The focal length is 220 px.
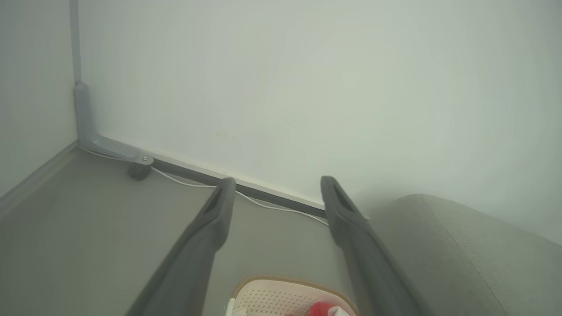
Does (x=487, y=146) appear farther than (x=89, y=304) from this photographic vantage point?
Yes

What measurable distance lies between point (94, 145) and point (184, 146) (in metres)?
0.245

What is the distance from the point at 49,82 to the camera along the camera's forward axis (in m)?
0.431

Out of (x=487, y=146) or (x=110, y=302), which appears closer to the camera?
(x=110, y=302)

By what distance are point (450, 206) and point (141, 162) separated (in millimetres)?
922

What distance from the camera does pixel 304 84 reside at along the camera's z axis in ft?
1.854

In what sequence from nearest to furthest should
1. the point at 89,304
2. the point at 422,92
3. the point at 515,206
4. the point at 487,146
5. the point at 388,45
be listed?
the point at 89,304
the point at 388,45
the point at 422,92
the point at 487,146
the point at 515,206

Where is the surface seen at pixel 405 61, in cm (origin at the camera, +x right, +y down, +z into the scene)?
(31.0, -27.0, 53.1)

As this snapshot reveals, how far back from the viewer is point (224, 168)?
0.734 m

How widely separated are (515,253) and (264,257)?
2.105 ft

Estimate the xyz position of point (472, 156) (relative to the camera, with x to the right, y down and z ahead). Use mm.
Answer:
(647, -37, 710)

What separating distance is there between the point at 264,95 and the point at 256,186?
1.075ft

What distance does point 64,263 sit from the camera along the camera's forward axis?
0.422m

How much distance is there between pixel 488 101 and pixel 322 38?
1.713 feet

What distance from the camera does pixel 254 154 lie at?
69.9cm

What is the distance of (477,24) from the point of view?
18.76 inches

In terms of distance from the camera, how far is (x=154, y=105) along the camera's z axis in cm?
59.0

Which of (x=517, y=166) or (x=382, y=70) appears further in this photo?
(x=517, y=166)

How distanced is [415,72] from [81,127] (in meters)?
0.915

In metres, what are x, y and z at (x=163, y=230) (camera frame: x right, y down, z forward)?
(-0.321, 0.170, 0.568)

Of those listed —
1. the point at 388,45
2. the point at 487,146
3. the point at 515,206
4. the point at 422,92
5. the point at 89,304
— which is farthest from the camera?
the point at 515,206

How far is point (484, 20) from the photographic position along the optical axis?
47.1cm

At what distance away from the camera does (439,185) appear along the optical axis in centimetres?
79.3
